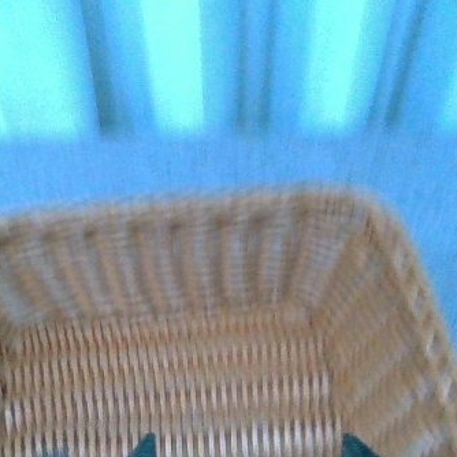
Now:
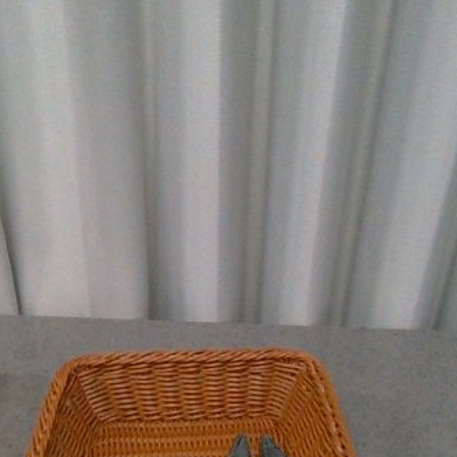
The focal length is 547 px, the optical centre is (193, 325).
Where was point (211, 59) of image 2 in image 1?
out of view
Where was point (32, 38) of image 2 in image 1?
out of view
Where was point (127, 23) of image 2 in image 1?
out of view
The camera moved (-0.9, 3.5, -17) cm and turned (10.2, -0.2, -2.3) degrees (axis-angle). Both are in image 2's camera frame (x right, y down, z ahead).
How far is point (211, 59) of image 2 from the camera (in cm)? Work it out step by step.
In image 1: out of view, so can't triangulate
Estimated depth ≈ 54.4 cm
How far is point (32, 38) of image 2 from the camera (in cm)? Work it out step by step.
In image 1: out of view, so can't triangulate
Estimated depth ≈ 54.0 cm
